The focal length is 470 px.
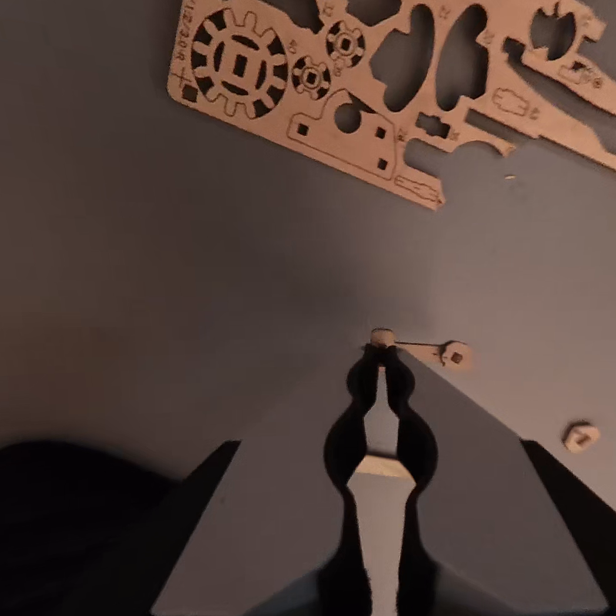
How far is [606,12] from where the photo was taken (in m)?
0.168

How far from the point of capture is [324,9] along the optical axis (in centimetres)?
17.1

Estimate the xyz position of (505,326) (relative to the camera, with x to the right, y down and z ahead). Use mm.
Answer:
(82, 9, 182)

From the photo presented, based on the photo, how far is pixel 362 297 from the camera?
0.187 meters

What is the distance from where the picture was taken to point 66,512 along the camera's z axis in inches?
7.31

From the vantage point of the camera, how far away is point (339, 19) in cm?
17.0

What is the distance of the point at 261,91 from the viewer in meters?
0.178

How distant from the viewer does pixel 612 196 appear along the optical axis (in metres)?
0.174

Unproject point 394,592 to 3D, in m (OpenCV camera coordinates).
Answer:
(0.042, 0.134, 0.198)

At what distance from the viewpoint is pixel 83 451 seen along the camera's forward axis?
0.200 m

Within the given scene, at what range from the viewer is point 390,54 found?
0.576 feet
